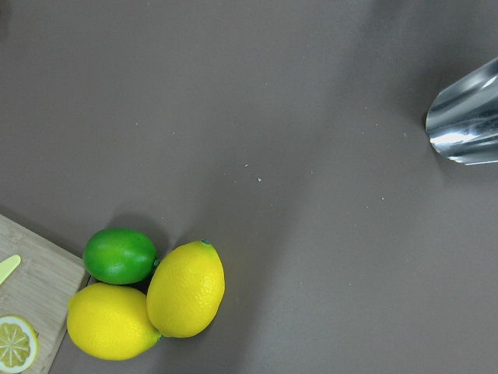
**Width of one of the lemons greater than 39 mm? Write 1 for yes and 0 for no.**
1

